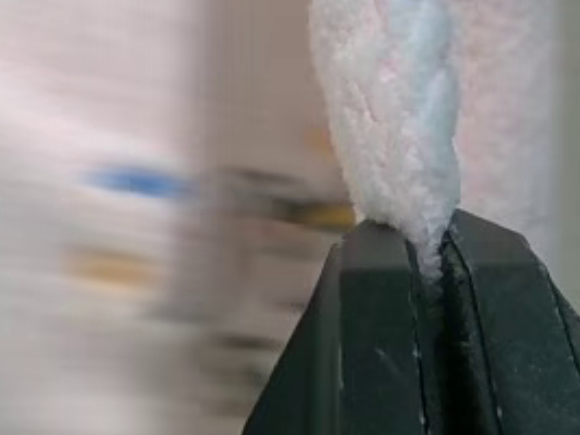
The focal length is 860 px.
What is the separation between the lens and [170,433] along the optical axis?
0.14m

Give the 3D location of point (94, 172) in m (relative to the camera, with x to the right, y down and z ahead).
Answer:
(-0.035, -0.008, 0.157)

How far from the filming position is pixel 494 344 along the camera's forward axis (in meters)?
0.07

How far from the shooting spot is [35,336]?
5.68 inches

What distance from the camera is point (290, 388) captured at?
0.07 metres

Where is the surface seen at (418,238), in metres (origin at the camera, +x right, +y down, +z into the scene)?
(0.013, 0.002, 0.084)

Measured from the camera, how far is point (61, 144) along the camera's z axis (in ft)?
0.52

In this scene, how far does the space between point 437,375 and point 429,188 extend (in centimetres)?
2.1

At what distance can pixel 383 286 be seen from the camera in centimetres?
7.5

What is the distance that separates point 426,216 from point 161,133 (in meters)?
0.09

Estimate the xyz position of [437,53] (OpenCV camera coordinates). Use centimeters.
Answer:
(1.6, -1.8, 9.3)

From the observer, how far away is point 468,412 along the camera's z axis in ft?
0.22

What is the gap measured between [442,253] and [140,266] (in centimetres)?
7.8

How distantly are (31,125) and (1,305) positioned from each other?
35 mm

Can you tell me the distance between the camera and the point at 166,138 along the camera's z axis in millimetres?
161

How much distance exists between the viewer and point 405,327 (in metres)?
0.07
